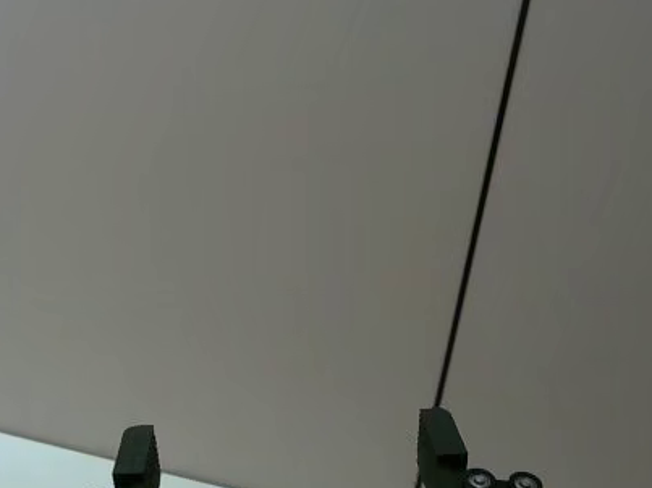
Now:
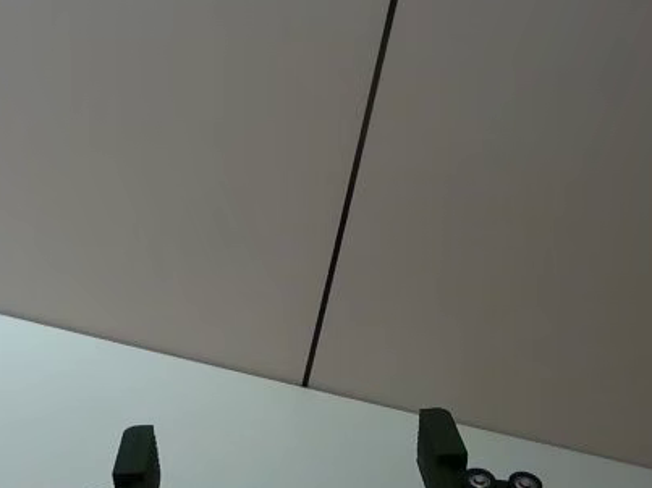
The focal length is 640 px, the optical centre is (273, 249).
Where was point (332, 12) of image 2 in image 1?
[446, 133]
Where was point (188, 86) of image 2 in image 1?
[289, 214]
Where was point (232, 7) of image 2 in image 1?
[335, 133]
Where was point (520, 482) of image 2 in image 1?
on the gripper
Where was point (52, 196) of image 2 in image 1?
[143, 329]
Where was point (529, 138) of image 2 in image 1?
out of view
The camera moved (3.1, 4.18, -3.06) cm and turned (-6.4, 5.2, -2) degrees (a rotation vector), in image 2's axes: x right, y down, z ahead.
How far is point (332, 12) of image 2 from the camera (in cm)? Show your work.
In image 1: (446, 133)
Lens distortion: small
Corrected for the turn = (446, 133) rotated by (6.4, -5.2, 2) degrees = (394, 66)
Parallax in x = 394 - 332 = 62 px
Pixels from centre = 394 - 273 = 121 px
Depth = (focal length · move right - pixels from centre · move ahead) / parallax = (640 · 3.1 - 121 · (-3.06)) / 62 = (1984 - (-370.26)) / 62 = 2354.26 / 62 = 38.0 cm
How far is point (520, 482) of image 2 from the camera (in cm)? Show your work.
In image 1: it moves with the camera, so can't triangulate
Depth ≈ 14.6 cm
